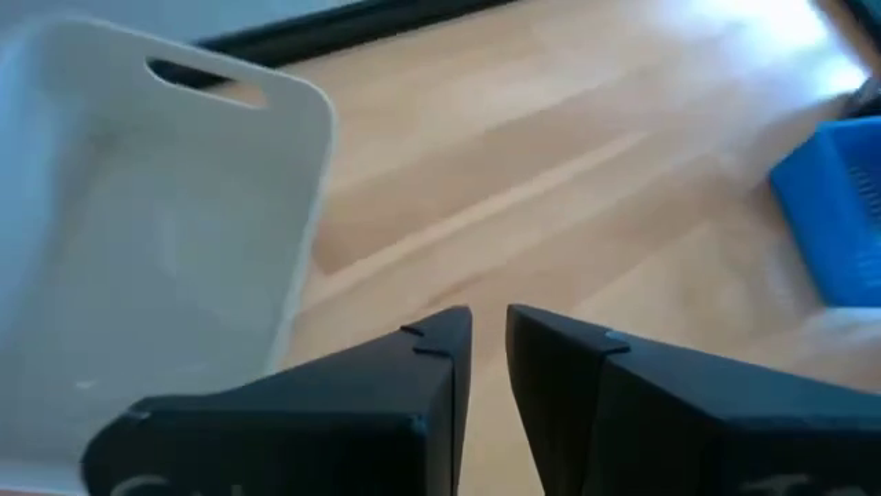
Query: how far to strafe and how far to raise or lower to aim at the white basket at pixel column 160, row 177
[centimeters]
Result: 18.1 centimeters left, then 0.8 centimeters up.
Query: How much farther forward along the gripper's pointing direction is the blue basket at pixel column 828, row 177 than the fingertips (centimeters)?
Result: 26.0 centimeters.
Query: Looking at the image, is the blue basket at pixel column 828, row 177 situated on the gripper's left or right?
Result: Right.
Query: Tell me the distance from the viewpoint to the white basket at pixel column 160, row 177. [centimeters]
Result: 26.4 centimeters.
